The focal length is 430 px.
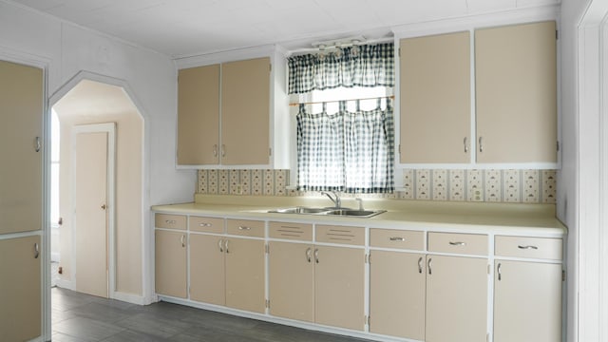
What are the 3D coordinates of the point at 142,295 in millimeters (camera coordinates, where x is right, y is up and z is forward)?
(-1550, -1202, 4105)

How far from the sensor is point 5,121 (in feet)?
9.65

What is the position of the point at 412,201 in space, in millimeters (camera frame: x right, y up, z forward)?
(939, -266, 3682)

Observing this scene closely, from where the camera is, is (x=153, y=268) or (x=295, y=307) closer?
(x=295, y=307)

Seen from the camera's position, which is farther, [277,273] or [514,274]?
[277,273]

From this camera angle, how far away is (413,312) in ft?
10.0

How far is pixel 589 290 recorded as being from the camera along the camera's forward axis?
2.32m

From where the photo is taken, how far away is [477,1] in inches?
115

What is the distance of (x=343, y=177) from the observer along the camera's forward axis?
155 inches

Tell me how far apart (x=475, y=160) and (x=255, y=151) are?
1937 mm

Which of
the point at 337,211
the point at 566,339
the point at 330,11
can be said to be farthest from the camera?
the point at 337,211

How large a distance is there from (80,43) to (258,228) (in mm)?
2119

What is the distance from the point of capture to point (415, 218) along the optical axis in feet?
10.6

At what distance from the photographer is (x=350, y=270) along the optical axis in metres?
3.25

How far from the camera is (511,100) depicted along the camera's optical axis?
3.09 meters

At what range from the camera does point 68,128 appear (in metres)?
4.62

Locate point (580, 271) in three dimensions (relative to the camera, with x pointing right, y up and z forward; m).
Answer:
(1.51, -0.55, 2.32)

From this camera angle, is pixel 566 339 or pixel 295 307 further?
pixel 295 307

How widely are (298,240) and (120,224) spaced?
6.55 ft

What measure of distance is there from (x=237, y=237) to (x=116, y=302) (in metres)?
1.52

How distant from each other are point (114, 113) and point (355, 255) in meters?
2.81

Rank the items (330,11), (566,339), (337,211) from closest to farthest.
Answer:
(566,339) → (330,11) → (337,211)

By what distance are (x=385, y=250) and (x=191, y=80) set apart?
8.62ft
